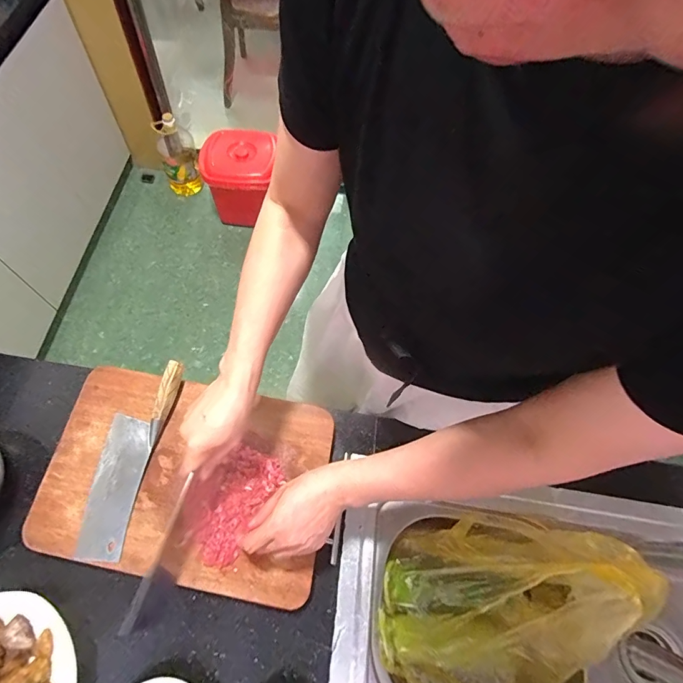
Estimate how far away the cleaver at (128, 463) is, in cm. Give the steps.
Opposite edges: (169, 360), (98, 564)
Real size ~ 30.8 cm
Apparent size = sqrt((169 - 98)**2 + (564 - 360)**2) = 216 px
Focal length ~ 390 px
Depth = focal length * real size / apparent size = 390 * 30.8 / 216 = 55.6 cm
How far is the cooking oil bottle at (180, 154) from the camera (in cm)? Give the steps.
Opposite edges: (166, 112), (191, 196)
Real size ~ 36.5 cm
Apparent size = sqrt((191 - 166)**2 + (196 - 112)**2) = 88 px
Depth = focal length * real size / apparent size = 390 * 36.5 / 88 = 161.8 cm
